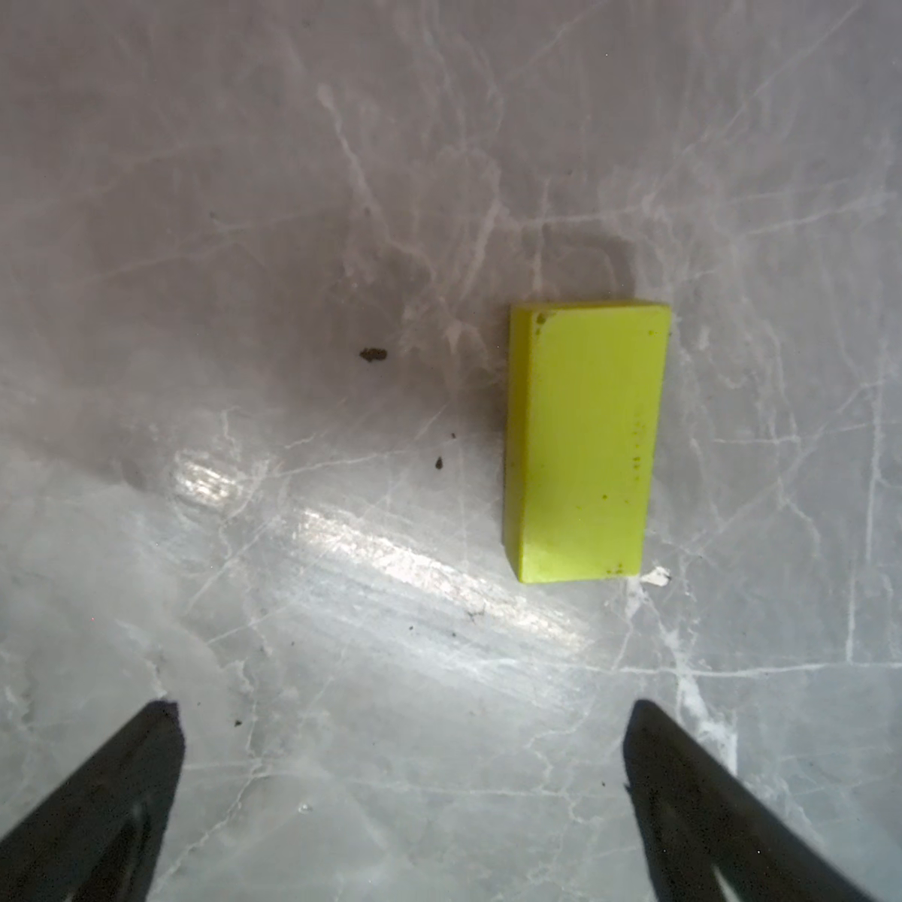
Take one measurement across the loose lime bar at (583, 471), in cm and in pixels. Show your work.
True size ~ 6.0 cm
Edge pixels: (579, 579), (591, 303)
Apparent size = sqrt((591 - 579)**2 + (579 - 303)**2) = 276 px
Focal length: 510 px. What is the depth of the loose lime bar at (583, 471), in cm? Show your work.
Distance = focal length * true size / apparent size = 510 * 6.0 / 276 = 11.1 cm
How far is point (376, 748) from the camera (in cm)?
15.5
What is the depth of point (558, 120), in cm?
10.5
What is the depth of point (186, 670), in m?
0.143
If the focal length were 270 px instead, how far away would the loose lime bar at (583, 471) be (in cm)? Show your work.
Distance = focal length * true size / apparent size = 270 * 6.0 / 276 = 5.9 cm
